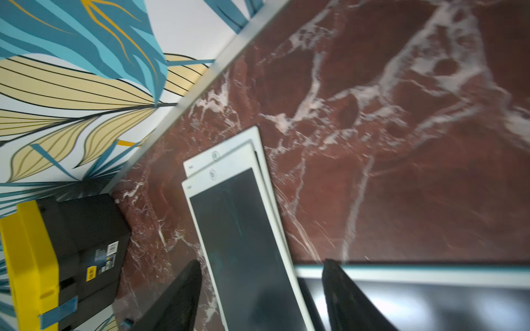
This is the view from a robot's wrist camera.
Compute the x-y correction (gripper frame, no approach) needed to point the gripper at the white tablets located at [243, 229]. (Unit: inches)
1.0 inches to the left / 3.9 inches down
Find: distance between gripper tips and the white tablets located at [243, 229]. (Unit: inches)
About 6.4 inches
